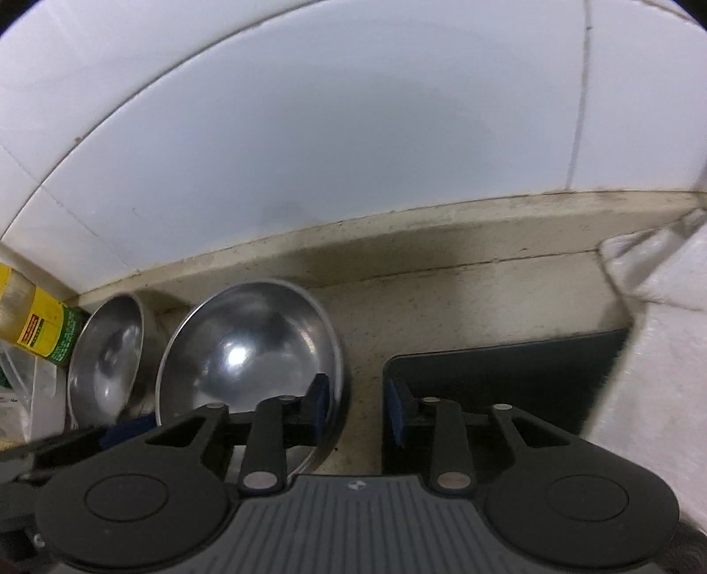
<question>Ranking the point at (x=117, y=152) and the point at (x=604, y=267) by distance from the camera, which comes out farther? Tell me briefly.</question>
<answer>The point at (x=604, y=267) is the farther one.</answer>
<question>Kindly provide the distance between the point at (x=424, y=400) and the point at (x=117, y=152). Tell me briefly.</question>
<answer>It's about 19.8 centimetres.</answer>
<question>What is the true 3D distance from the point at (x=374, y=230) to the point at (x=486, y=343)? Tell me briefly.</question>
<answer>Straight line: 9.2 centimetres.</answer>
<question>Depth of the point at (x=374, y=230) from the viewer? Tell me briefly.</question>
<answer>It's roughly 18.7 centimetres from the lens.</answer>
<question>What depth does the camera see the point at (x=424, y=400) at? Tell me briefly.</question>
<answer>It's about 10.1 centimetres away.</answer>
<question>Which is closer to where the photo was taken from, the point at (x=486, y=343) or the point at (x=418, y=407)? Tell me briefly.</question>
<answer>Pretty sure it's the point at (x=418, y=407).</answer>
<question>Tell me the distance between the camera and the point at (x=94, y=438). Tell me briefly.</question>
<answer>13.1 centimetres.</answer>
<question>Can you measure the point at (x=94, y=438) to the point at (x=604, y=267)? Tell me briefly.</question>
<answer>33.4 centimetres</answer>
